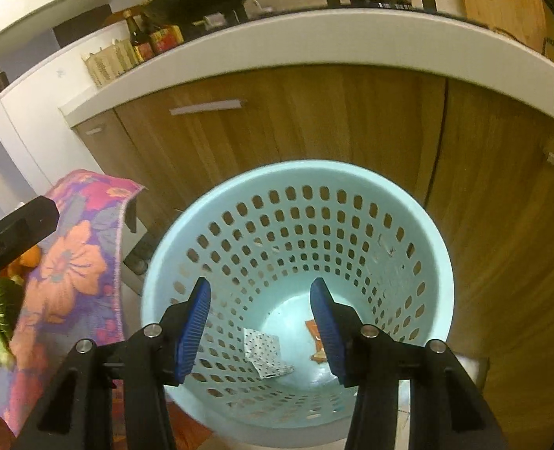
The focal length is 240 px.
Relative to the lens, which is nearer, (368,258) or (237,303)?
(368,258)

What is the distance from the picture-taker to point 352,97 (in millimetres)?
214

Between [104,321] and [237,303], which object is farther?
[237,303]

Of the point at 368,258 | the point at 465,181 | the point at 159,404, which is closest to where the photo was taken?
the point at 159,404

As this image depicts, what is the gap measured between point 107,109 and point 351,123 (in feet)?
1.668

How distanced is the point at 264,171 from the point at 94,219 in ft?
0.660

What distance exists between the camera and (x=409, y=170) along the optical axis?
244mm

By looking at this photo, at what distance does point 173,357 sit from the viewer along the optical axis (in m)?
0.065

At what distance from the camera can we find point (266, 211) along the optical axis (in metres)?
0.306

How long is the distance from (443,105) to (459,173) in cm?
8.1

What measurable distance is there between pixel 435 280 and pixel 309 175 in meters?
0.174

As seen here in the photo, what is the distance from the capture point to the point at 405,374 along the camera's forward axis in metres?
0.064

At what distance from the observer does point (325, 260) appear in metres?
0.366

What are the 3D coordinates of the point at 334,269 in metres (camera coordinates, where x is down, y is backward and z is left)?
(0.070, -0.372, -0.092)

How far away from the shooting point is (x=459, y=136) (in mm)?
180

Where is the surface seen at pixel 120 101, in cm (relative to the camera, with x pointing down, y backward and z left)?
(-24.6, -36.0, 30.4)

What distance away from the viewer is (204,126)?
1.127 ft

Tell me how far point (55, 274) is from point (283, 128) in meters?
0.307

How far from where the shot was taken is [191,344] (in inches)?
3.17

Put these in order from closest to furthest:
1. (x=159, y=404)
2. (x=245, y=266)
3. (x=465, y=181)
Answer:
(x=159, y=404)
(x=465, y=181)
(x=245, y=266)

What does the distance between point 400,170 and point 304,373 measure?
0.329m

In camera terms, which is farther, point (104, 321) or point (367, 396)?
point (104, 321)

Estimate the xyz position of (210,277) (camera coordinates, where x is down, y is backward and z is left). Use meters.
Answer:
(0.065, -0.288, 0.082)
